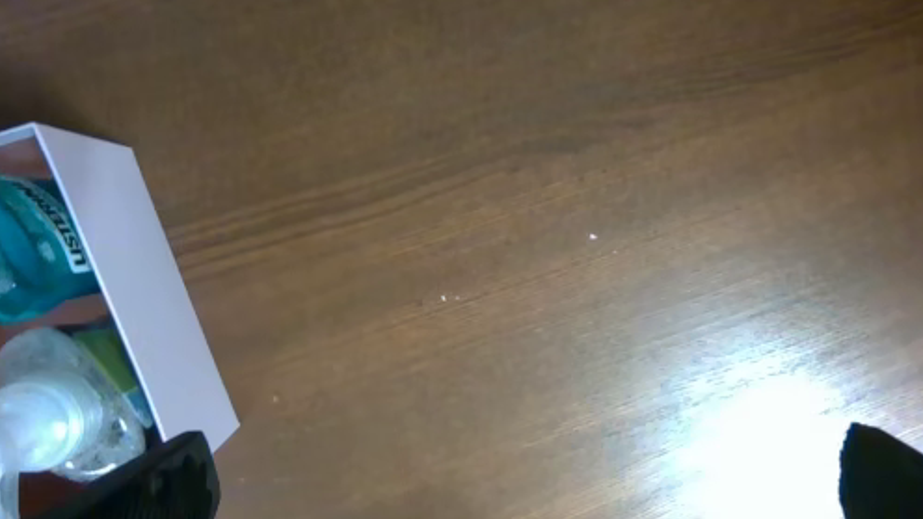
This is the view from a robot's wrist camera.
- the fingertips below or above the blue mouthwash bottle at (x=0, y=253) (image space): below
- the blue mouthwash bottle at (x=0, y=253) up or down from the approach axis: down
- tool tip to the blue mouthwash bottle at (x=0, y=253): 25.8 cm
